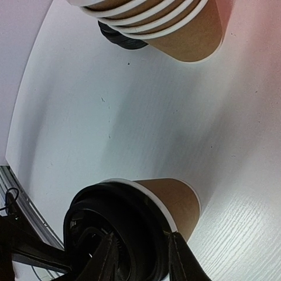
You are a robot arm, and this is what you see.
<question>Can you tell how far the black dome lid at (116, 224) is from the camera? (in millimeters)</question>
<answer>Close to 111 millimeters.</answer>
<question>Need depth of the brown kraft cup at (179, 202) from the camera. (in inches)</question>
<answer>Somewhere near 6.2 inches.</answer>
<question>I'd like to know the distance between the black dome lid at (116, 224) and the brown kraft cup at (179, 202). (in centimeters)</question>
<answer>Looks like 6.6 centimeters.</answer>
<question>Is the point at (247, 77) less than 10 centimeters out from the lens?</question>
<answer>No.</answer>
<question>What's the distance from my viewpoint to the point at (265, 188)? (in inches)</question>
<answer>Estimated at 6.2 inches.</answer>
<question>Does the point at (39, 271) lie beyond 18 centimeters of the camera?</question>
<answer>Yes.</answer>
